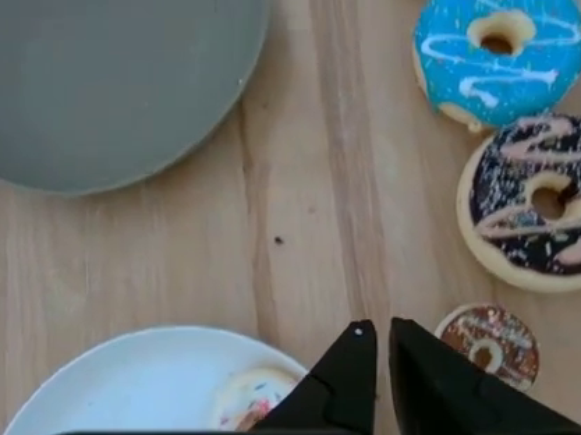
For someone facing the lens head-on, which arm, right or left, could reach the tiny brown donut at (486, 342) without crossing their body?

left

Where, left or right, would the tiny brown donut at (486, 342) be in a left-right mirrored copy of the picture?

left

